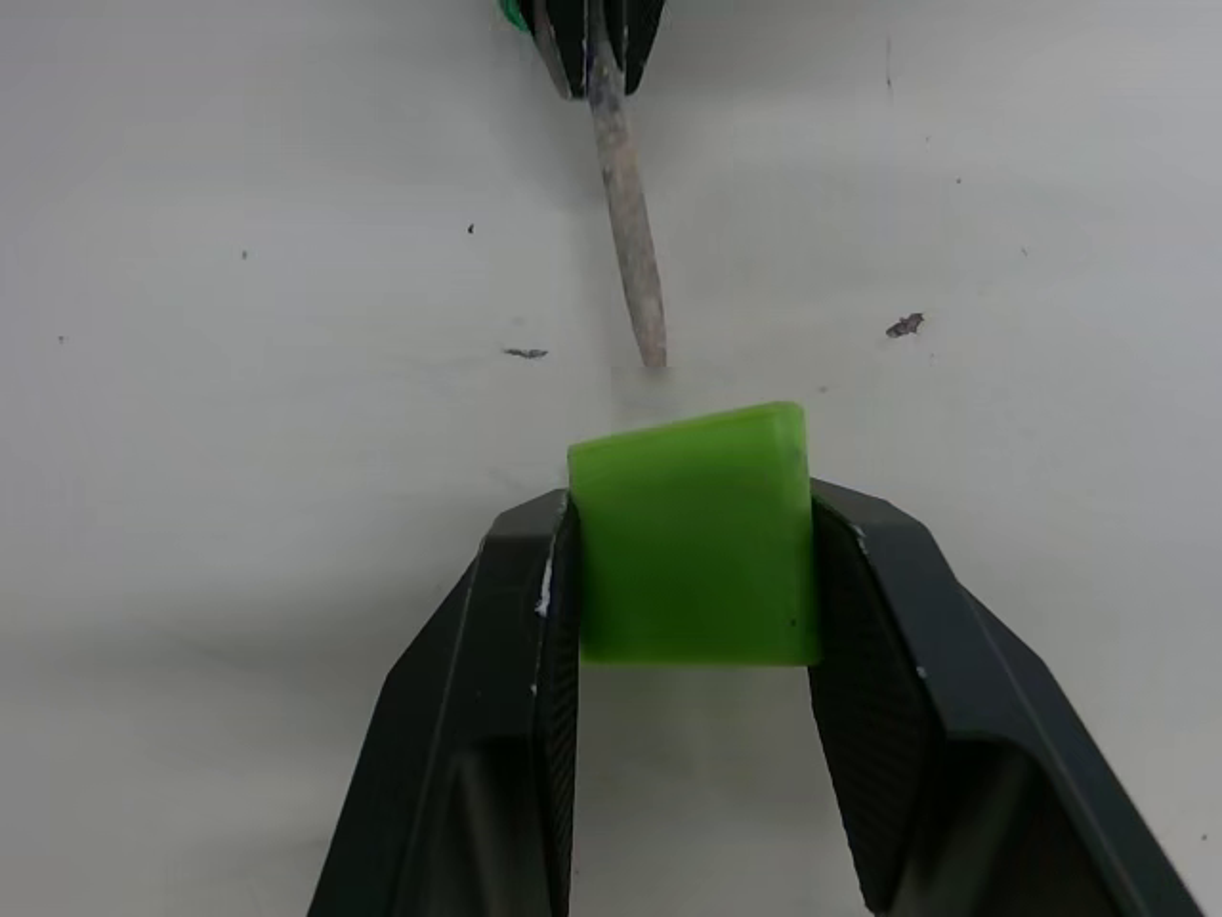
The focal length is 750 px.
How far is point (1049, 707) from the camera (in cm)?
6.0
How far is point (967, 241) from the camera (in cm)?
12.0
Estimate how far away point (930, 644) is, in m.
0.06
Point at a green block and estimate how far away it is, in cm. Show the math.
Pixel: (692, 539)
Endpoints: (685, 420), (703, 664)
Size in pixels = sqrt((703 - 685)^2 + (664 - 420)^2) = 245 px
Physical size ≈ 2.7 cm
Distance from the camera = focal length * physical size / size in pixels = 750 * 2.7 / 245 = 8.3 cm
